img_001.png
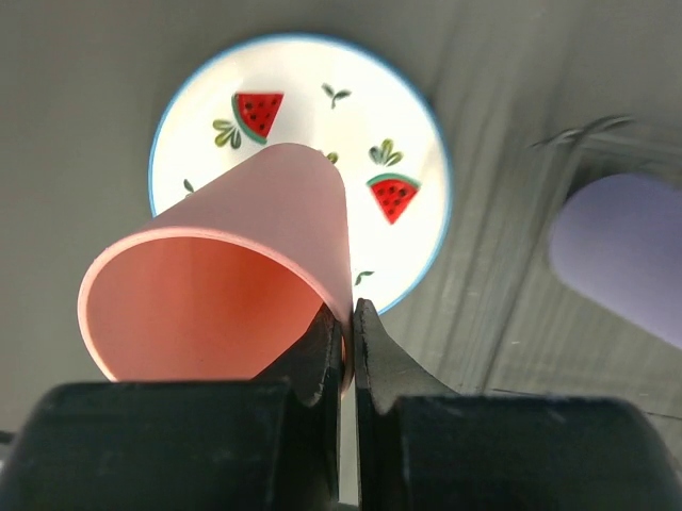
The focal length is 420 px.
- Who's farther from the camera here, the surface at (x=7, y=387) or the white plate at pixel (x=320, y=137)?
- The surface at (x=7, y=387)
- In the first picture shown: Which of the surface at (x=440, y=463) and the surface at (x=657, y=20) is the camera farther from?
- The surface at (x=657, y=20)
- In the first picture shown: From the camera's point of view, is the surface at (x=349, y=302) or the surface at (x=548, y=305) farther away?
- The surface at (x=548, y=305)
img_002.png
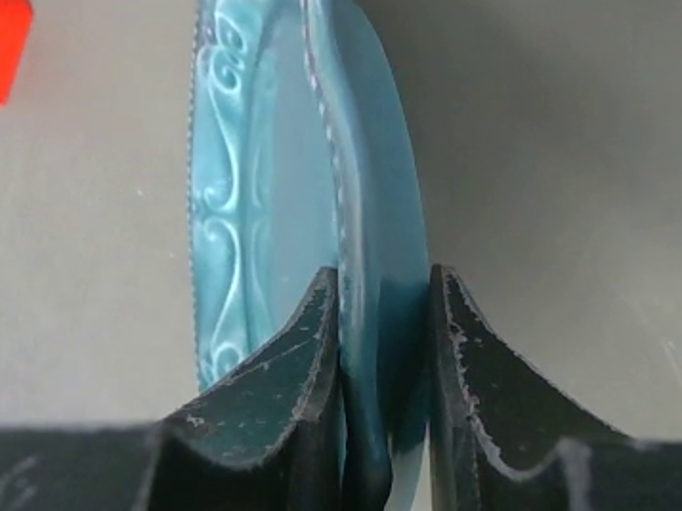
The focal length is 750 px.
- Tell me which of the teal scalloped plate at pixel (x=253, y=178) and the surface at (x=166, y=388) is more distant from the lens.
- The surface at (x=166, y=388)
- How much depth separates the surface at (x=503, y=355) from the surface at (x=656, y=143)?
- 7.6 centimetres
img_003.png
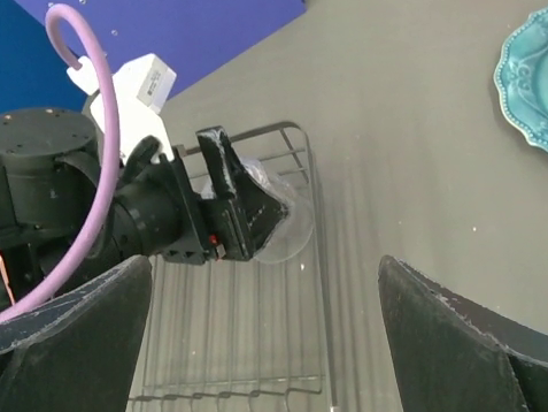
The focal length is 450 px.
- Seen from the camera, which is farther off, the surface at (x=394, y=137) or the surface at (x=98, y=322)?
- The surface at (x=394, y=137)
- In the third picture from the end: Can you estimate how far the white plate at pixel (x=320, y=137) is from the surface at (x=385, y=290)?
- 11.9 centimetres
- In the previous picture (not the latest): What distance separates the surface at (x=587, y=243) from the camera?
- 19.3 centimetres
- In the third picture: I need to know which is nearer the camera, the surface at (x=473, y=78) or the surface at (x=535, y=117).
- The surface at (x=535, y=117)
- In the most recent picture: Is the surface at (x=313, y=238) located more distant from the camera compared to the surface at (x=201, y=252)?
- Yes
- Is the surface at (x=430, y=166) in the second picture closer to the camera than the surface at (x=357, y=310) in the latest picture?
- Yes
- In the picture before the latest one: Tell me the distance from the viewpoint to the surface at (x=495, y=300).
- 21.7 centimetres
